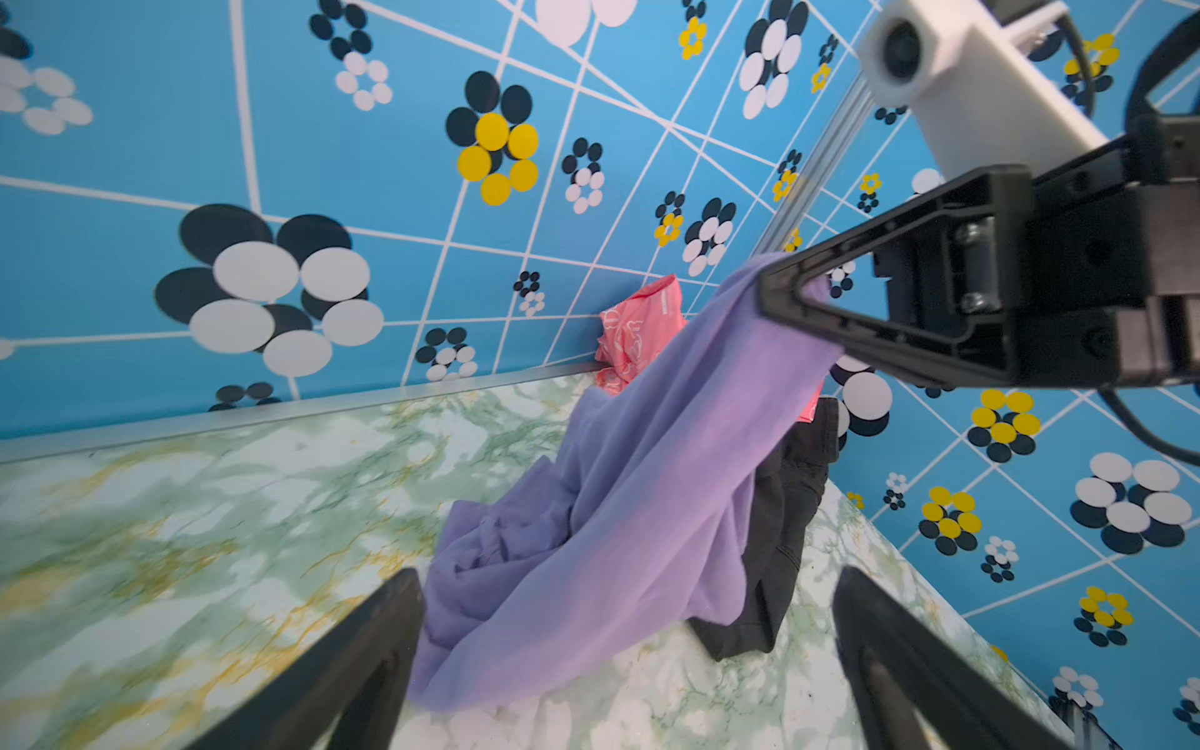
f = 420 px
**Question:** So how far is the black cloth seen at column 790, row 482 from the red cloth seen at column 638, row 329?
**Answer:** about 312 millimetres

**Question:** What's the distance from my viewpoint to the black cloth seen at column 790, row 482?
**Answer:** about 625 millimetres

